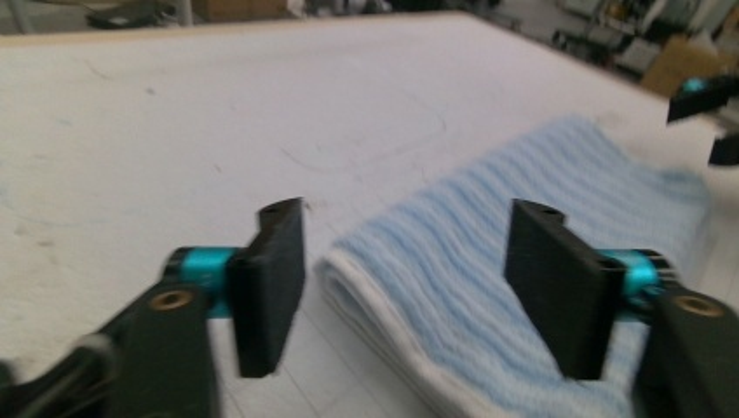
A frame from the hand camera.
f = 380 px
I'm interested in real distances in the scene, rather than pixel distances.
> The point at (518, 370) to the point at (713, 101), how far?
268 millimeters
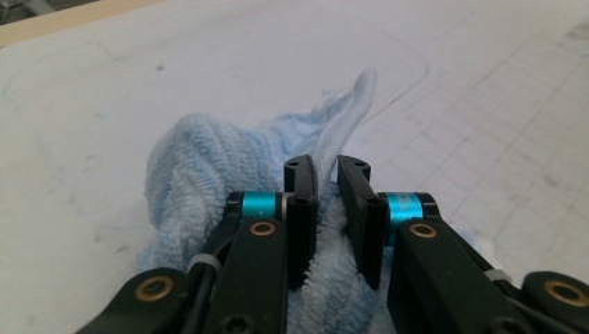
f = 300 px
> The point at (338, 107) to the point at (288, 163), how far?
77 millimeters
